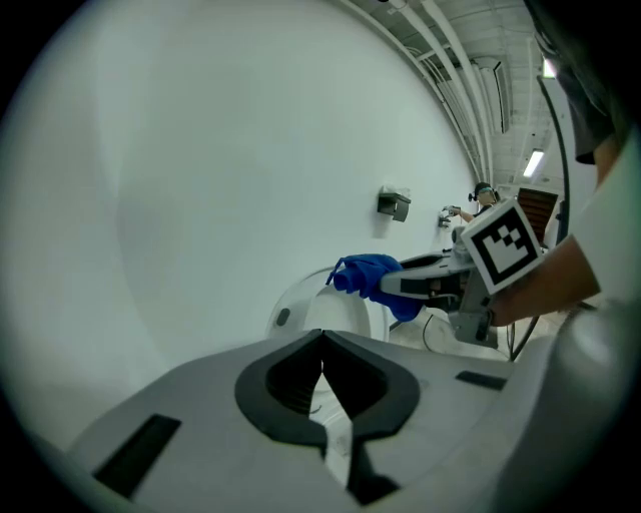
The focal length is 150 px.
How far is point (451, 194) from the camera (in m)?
1.388
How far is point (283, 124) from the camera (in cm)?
41.9
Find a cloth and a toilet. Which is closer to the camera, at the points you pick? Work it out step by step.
Cloth: pixel (364, 273), depth ≈ 20.1 cm
Toilet: pixel (306, 309), depth ≈ 30.0 cm
Compare the depths: 20.1 < 30.0
Closer to the camera: cloth
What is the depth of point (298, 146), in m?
0.470
